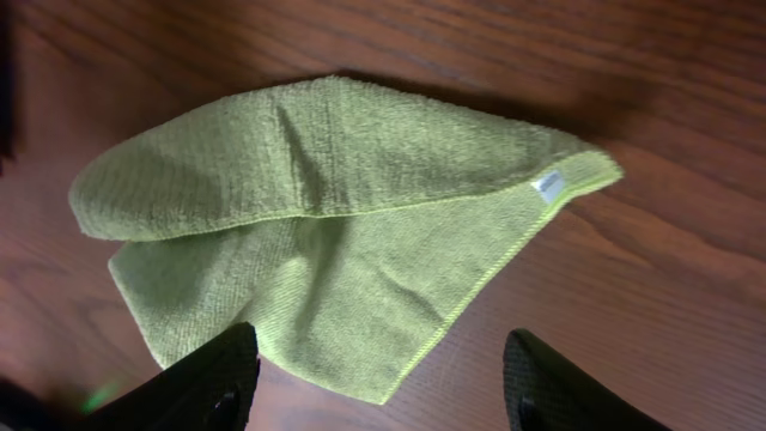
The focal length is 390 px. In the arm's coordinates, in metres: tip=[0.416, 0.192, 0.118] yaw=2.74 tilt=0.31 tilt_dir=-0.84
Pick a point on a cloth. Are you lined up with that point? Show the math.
Cloth: at (323, 207)
Spot straight below the gripper: (444, 215)
Offset right in the image ≈ -0.061 m
Offset up in the image ≈ 0.003 m
Image right, in the arm's axes = (cos(yaw), sin(yaw)) = (cos(2.74), sin(2.74)) = (-0.920, 0.391)
Image up, in the arm's axes = (-sin(yaw), cos(yaw)) = (-0.391, -0.920)
Move = offset right × image right + offset up × image up = -0.061 × (-0.920, 0.391) + 0.003 × (-0.391, -0.920) = (0.055, -0.027) m
New position = tip + move = (0.416, 0.192) + (0.055, -0.027) = (0.471, 0.165) m
Length of the move = √(0.055² + (-0.027)²) = 0.061 m
Lined up (within 0.02 m)? 0.061 ≥ 0.02, so no
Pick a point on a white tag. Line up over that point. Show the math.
White tag: at (548, 186)
Spot straight below the gripper: (444, 215)
Offset right in the image ≈ 0.049 m
Offset up in the image ≈ 0.021 m
Image right, in the arm's axes = (cos(yaw), sin(yaw)) = (cos(2.74), sin(2.74)) = (-0.920, 0.391)
Image up, in the arm's axes = (-sin(yaw), cos(yaw)) = (-0.391, -0.920)
Move = offset right × image right + offset up × image up = 0.049 × (-0.920, 0.391) + 0.021 × (-0.391, -0.920) = (-0.053, 0.000) m
New position = tip + move = (0.416, 0.192) + (-0.053, 0.000) = (0.363, 0.192) m
Length of the move = √((-0.053)² + 0.000²) = 0.053 m
Already lined up (within 0.02 m)? 0.053 ≥ 0.02, so no
